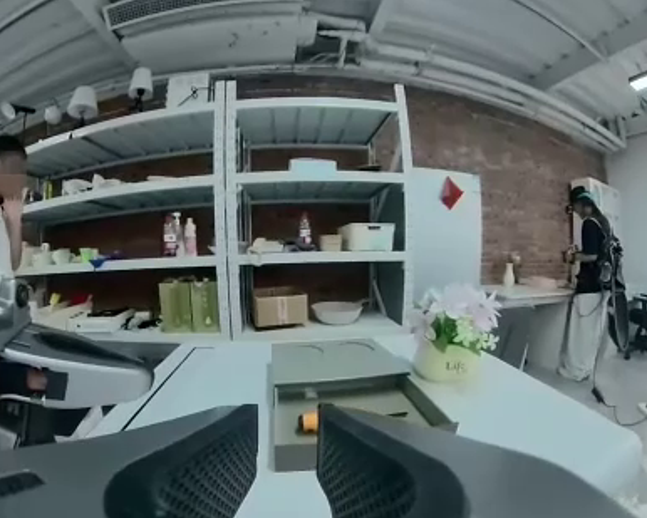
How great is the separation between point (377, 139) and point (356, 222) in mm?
734

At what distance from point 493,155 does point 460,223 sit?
4.506 ft

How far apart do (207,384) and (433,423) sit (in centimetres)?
40.2

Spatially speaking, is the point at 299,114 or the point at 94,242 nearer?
the point at 299,114

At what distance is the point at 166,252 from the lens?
3.885 feet

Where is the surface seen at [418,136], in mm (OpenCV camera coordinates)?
(836, -1065, 2102)

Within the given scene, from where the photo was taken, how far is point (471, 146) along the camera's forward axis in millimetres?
2193

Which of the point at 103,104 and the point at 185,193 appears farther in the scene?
the point at 103,104

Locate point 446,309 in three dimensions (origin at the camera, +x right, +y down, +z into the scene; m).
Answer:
(0.212, 0.082, 0.415)

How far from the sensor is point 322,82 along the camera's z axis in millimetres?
1942

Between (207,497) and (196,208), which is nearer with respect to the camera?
(207,497)

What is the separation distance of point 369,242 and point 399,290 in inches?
14.57

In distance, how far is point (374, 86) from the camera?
6.636 ft

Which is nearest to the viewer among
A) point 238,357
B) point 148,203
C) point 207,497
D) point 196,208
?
point 207,497

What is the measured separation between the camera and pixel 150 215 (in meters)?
1.692

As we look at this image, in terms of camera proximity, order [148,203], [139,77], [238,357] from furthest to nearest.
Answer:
[148,203], [139,77], [238,357]

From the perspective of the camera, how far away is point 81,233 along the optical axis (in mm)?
1588

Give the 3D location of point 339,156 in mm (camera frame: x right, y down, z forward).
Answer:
(133, -788, 1919)

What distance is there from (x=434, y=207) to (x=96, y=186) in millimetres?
1999

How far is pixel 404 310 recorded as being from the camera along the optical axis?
139.8 centimetres

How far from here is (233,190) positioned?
1221mm

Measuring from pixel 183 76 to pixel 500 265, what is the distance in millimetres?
2953

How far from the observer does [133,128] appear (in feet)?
3.861
